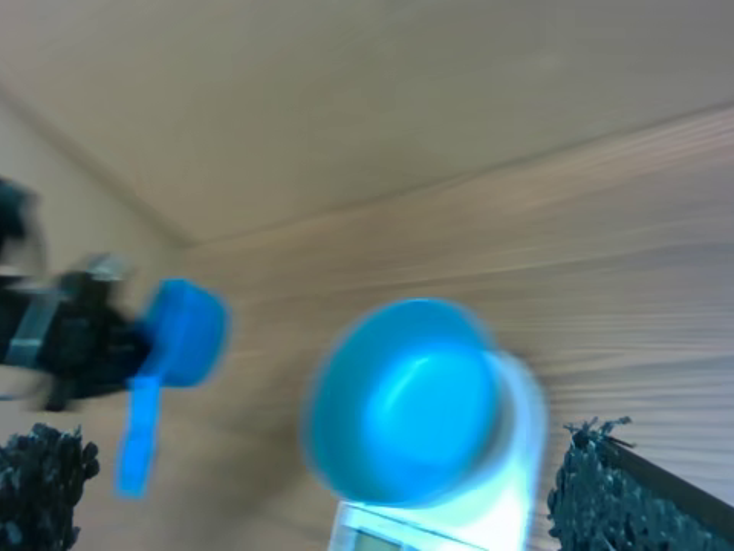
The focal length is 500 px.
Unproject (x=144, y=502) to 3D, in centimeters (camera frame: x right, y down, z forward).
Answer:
(-29.0, 29.6, 62.2)

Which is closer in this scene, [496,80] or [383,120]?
[496,80]

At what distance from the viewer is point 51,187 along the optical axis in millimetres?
863

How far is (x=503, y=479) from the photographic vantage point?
0.38 metres

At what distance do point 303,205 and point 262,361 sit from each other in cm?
26.7

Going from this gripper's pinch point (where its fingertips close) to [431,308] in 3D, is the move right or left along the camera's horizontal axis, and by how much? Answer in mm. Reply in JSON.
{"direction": "right", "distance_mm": 60}

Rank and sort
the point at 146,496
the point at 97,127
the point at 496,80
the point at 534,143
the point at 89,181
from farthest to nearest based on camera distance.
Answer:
1. the point at 89,181
2. the point at 97,127
3. the point at 146,496
4. the point at 534,143
5. the point at 496,80

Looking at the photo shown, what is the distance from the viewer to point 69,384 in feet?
1.13

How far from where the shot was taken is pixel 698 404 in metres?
0.36

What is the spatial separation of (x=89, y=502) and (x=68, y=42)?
0.65 metres

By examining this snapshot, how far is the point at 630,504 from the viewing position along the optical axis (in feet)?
0.26

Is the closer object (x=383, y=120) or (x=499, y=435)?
(x=499, y=435)

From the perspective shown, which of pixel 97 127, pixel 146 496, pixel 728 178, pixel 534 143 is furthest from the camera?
pixel 97 127

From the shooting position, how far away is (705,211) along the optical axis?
16.99 inches

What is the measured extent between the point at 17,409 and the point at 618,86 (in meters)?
1.03

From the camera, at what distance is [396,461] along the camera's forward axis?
1.363ft

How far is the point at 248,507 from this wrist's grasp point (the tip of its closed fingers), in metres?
0.49

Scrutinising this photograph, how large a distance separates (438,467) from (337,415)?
0.10 meters

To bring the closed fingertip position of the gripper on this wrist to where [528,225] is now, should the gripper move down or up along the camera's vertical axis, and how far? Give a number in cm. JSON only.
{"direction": "up", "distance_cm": 8.6}

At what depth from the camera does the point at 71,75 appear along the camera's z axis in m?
0.69

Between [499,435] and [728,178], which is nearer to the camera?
[499,435]

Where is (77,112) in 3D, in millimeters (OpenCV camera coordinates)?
(-463, -260, 751)

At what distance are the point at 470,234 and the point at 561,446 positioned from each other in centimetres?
25.5

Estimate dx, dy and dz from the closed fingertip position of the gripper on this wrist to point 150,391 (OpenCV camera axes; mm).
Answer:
(-153, 52, 263)

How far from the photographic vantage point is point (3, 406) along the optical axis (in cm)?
82.5

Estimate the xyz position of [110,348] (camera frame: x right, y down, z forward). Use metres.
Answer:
(-0.189, 0.054, 0.351)

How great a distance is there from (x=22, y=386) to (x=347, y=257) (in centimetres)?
66.1
